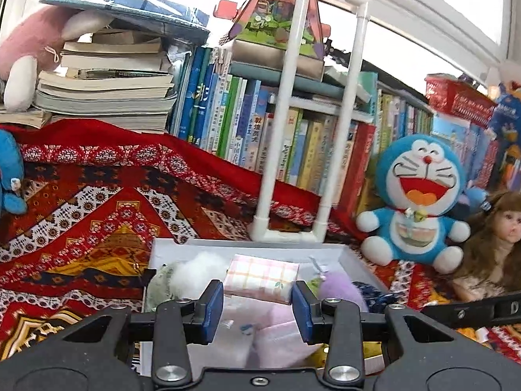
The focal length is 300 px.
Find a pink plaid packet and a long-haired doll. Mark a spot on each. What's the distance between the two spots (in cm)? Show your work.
Pink plaid packet: pixel (251, 276), depth ≈ 16.4 cm
Long-haired doll: pixel (499, 262), depth ≈ 40.3 cm
Difference across the image ≈ 44.7 cm
Depth difference = 40.3 - 16.4 = 23.9 cm
Total distance = √(difference across the image² + depth difference²) = √(44.7² + 23.9²) = 50.7 cm
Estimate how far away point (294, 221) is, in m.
0.515
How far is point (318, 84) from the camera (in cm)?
45.0
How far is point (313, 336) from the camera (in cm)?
9.9
